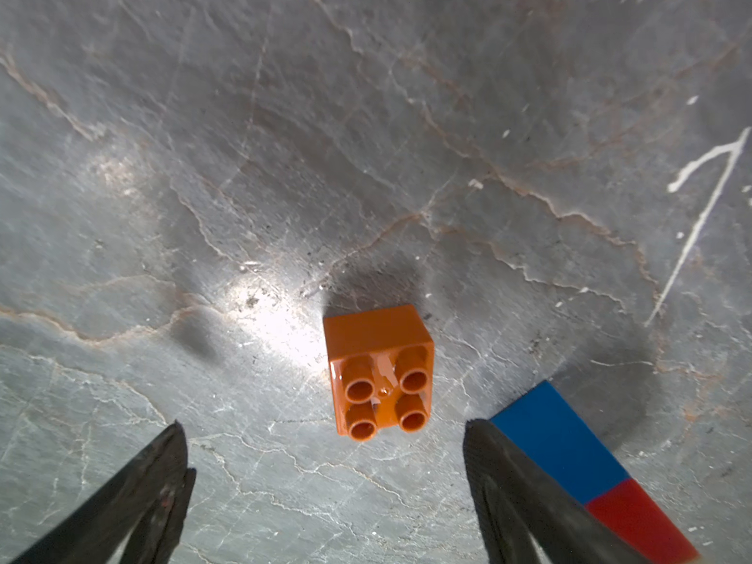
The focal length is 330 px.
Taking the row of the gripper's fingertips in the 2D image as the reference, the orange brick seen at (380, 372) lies above it.
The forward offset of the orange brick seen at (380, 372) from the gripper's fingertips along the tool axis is 11 mm.
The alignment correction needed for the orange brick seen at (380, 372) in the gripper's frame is 15 mm right and 17 mm up.
